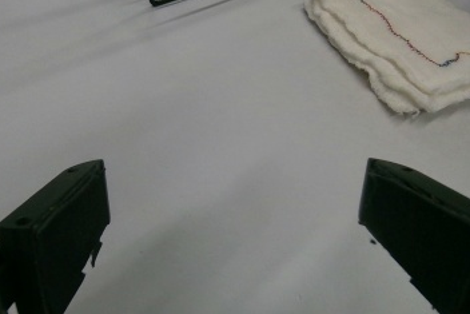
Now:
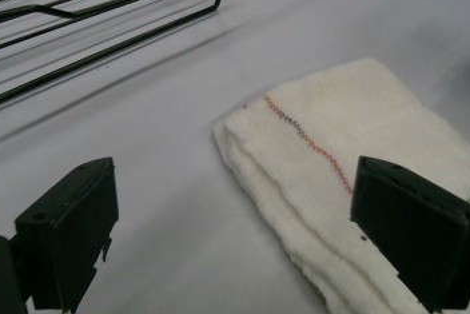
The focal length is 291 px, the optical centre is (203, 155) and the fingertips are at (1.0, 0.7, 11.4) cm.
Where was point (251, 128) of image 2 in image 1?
out of view
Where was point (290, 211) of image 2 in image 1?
[361, 47]
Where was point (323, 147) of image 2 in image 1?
[377, 8]
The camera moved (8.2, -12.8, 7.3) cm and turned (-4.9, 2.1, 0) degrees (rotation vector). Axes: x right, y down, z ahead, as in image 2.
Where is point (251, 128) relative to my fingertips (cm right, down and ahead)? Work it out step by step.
In image 1: out of view, so can't triangulate
Estimated depth ≈ 15.8 cm
Right of the camera = (x - centre x) · depth / focal length = (251 - 203) · 15.8 / 291 = 2.6 cm
Down from the camera = (y - centre y) · depth / focal length = (128 - 155) · 15.8 / 291 = -1.5 cm
Offset = (right, down, depth) - fingertips = (2.6, -1.5, 15.8) - (1.0, 0.7, 11.4) = (1.6, -2.2, 4.4) cm
Between the fingers? no
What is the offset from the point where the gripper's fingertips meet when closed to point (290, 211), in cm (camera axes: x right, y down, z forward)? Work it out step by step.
In image 1: (361, 47)
Lens distortion: small
With the camera's turn undone = (361, 47) rotated by (4.9, -2.1, 0) degrees = (353, 20)
Parallax in y = 20 - 211 = -191 px
Pixels from centre = 20 - 155 = -135 px
Depth = (focal length · move down - pixels from centre · move ahead) / parallax = (291 · (-12.8) - (-135) · 7.3) / (-191) = (-3724.8 - (-985.5)) / (-191) = -2739.3 / (-191) = 14.3 cm
Right of the camera = (x - centre x) · depth / focal length = (290 - 203) · 14.3 / 291 = 4.3 cm
Down from the camera = (y - centre y) · depth / focal length = (211 - 155) · 14.3 / 291 = 2.8 cm
Offset = (right, down, depth) - fingertips = (4.3, 2.8, 14.3) - (1.0, 0.7, 11.4) = (3.3, 2.1, 2.9) cm
Between the fingers? no
